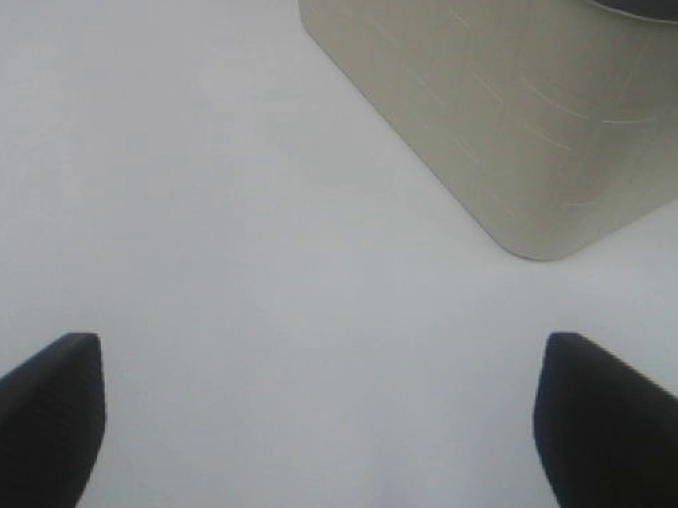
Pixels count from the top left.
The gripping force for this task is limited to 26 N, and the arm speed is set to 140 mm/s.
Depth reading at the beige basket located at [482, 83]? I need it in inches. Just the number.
14.1
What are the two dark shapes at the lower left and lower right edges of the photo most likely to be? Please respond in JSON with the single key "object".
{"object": "gripper fingers"}
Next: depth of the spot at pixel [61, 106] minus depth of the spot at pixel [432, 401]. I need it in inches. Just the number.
4.8
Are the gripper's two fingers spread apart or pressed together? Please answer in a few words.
Spread apart
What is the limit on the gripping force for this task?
The gripping force is limited to 26 N.
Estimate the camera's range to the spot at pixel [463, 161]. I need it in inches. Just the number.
16.4
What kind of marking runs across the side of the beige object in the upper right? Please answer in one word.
Lines
